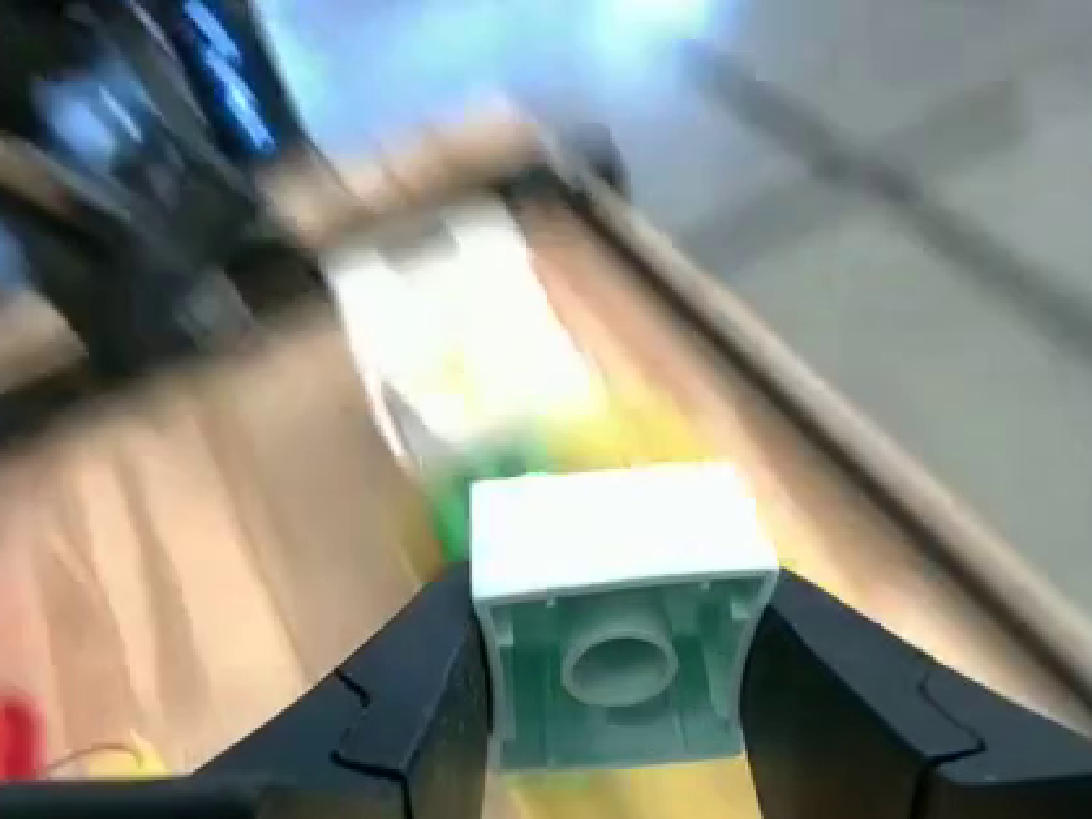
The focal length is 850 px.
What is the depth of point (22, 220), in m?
0.241
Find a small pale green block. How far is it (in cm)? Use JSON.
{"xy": [626, 562], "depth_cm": 8.8}
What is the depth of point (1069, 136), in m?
2.024
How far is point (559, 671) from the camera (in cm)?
9.8
